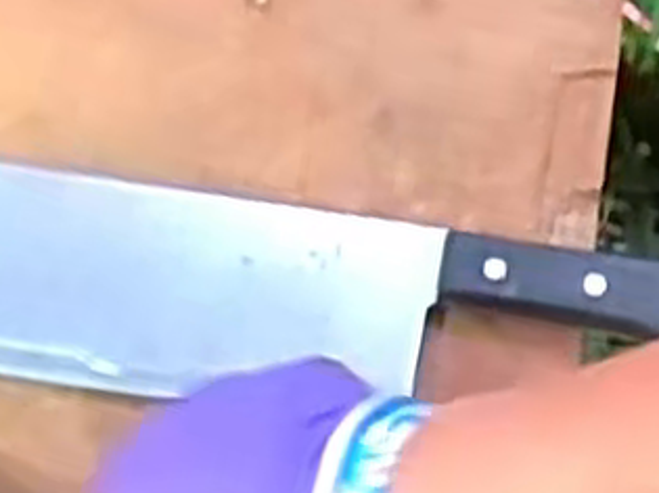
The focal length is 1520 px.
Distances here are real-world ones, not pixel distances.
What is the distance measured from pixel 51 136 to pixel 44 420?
9.9 centimetres

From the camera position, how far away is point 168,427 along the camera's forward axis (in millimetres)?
404

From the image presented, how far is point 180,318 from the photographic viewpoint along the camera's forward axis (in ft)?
1.605

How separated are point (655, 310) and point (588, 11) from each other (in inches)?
4.63

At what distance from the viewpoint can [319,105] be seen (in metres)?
0.522

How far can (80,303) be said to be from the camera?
49.2 centimetres

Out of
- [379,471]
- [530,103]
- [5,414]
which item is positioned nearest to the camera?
[379,471]

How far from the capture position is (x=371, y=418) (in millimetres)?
375

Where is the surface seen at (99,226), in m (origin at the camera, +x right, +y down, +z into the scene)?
(-0.075, -0.006, 0.501)

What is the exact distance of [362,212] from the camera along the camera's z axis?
1.651 feet

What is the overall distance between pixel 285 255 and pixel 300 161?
3.4cm

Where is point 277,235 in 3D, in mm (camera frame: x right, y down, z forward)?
(-17, -4, 498)

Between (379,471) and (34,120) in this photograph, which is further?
(34,120)

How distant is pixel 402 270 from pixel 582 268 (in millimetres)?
58

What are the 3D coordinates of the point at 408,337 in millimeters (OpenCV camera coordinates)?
(25, 29, 486)

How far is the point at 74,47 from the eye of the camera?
0.532 metres

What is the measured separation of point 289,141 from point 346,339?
7.2 centimetres

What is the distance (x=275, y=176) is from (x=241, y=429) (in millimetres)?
132

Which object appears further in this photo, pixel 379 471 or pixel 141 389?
pixel 141 389

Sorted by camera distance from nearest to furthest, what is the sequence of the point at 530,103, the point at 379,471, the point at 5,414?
the point at 379,471 → the point at 5,414 → the point at 530,103

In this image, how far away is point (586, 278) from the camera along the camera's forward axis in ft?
1.570

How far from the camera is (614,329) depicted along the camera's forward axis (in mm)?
476
